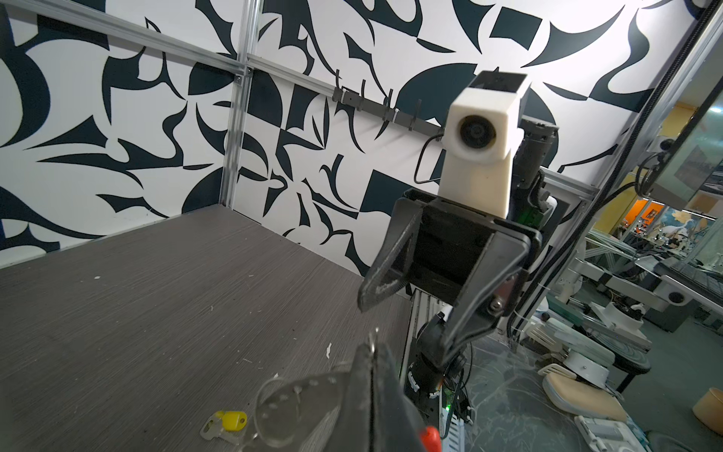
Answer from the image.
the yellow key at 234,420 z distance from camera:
36 cm
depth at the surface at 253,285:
60 cm
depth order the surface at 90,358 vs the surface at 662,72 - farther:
The surface at 662,72
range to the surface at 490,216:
18 cm
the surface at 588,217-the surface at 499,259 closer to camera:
The surface at 499,259
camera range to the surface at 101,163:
54 cm
